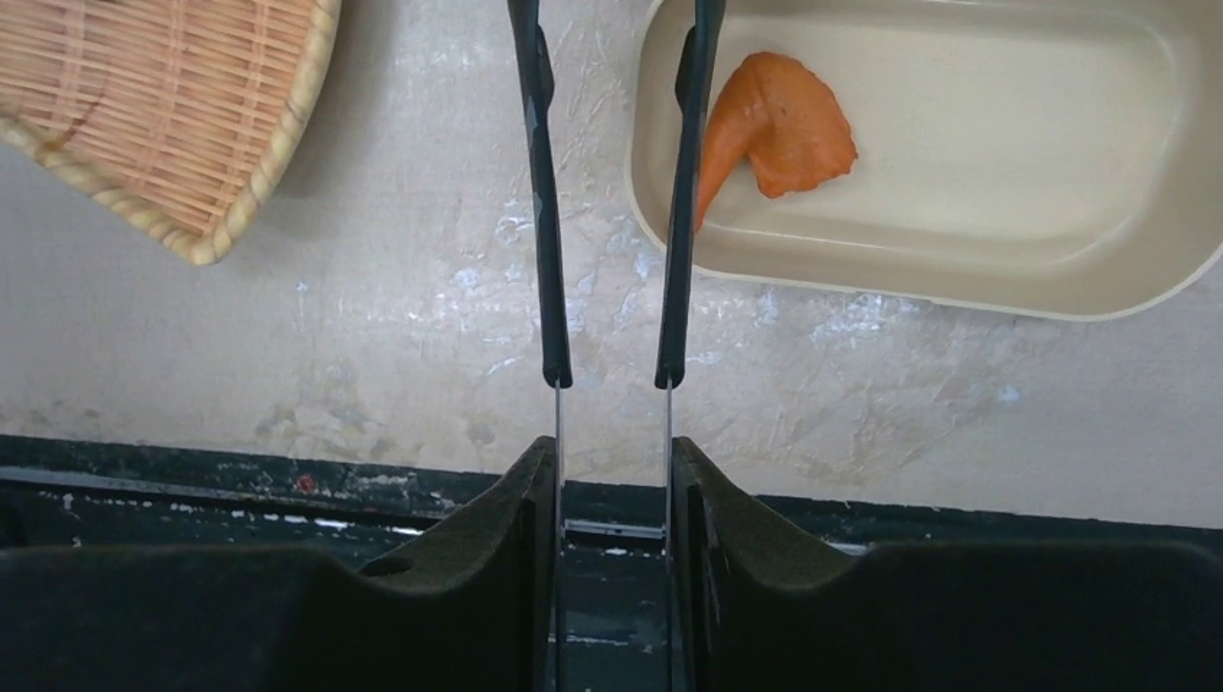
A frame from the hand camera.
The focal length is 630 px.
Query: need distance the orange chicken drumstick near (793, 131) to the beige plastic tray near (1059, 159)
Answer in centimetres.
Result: 9.9 cm
